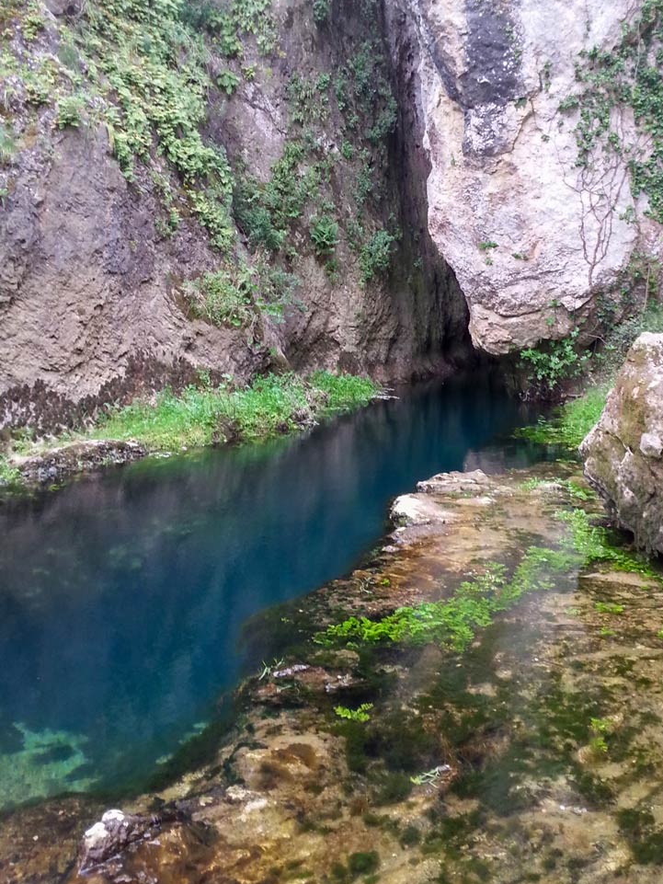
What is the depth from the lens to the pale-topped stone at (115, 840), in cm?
332.6
